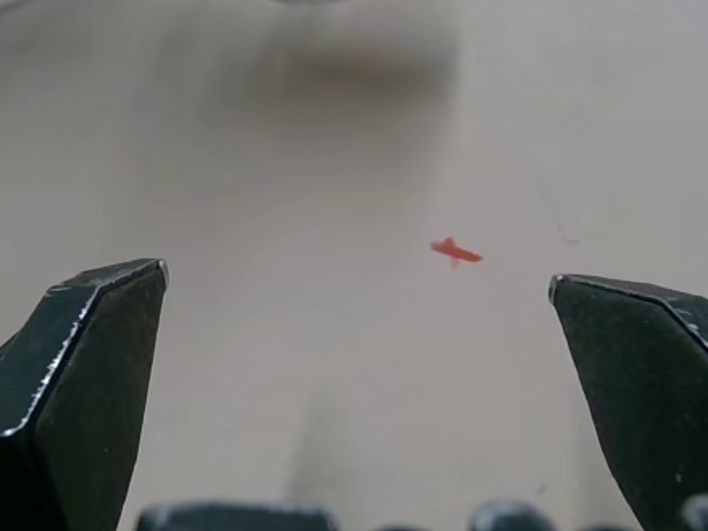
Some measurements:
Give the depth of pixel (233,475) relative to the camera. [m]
0.166 meters

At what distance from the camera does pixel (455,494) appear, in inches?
6.3 inches

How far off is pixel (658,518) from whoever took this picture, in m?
0.080 meters

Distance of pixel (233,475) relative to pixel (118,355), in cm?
10.0 centimeters

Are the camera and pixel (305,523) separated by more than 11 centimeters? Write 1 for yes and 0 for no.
0

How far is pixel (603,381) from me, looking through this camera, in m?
0.091 meters

